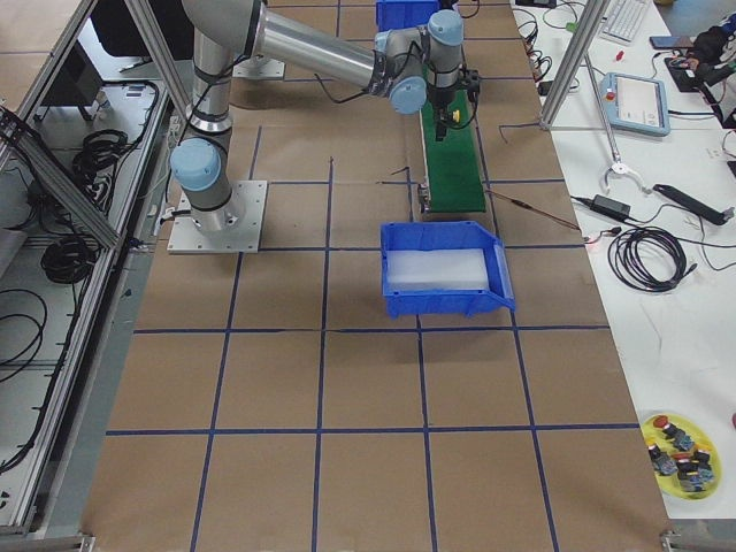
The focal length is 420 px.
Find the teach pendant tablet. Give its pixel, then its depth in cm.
(637, 104), 153.0 cm
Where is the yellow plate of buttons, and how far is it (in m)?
(685, 462), 0.949 m
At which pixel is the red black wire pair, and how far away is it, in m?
(523, 206), 1.244 m
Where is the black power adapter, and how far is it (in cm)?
(605, 204), 132.4 cm
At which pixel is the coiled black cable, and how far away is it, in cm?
(623, 254), 124.3 cm
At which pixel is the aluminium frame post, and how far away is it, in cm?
(589, 23), 109.9 cm
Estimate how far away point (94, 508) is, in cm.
87.2
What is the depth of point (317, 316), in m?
1.08
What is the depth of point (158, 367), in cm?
101.8
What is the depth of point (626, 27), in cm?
177.0
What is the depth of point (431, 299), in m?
1.01
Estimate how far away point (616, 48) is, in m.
1.74
